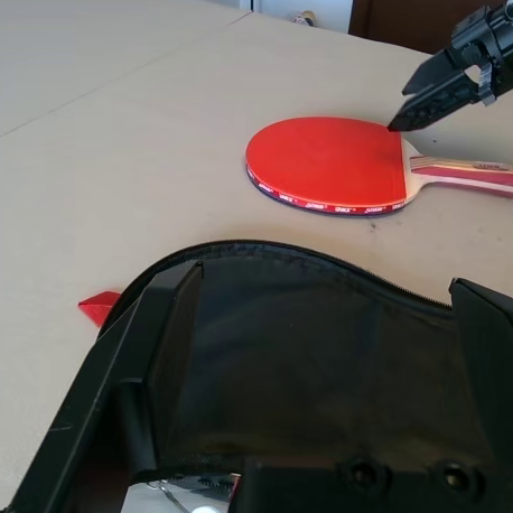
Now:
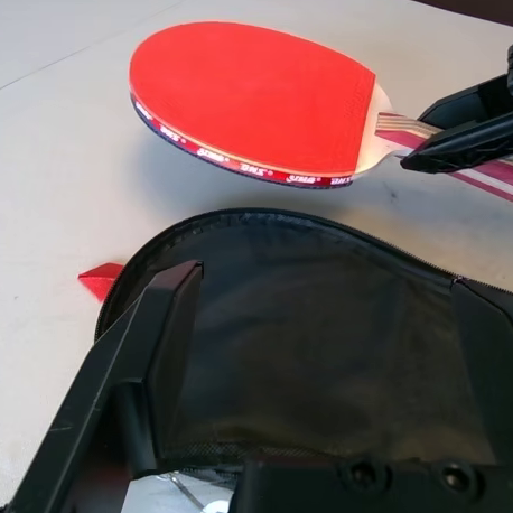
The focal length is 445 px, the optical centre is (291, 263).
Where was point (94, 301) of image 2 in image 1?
[93, 326]
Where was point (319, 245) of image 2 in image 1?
[303, 273]
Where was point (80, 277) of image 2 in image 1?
[79, 304]
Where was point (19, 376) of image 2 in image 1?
[22, 396]
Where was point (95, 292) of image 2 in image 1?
[94, 318]
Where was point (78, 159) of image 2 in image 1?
[81, 194]
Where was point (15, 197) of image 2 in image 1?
[20, 230]
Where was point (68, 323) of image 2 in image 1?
[69, 346]
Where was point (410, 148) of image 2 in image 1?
moved
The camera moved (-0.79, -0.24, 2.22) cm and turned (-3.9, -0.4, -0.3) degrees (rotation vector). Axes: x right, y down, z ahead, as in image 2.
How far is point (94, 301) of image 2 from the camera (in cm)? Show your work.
Match in image 1: (93, 326)
Lens distortion: small
Without the rotation = (93, 326) rotated by (3.9, 0.4, 0.3) degrees = (98, 294)
Disparity in y = 294 - 301 = -7 px, too small to triangulate
Depth ≈ 25.7 cm
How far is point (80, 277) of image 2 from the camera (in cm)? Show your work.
Match in image 1: (79, 304)
Lens distortion: small
Without the rotation = (79, 304) rotated by (3.9, 0.4, 0.3) degrees = (83, 272)
Disparity in y = 272 - 277 = -5 px, too small to triangulate
Depth ≈ 26.3 cm
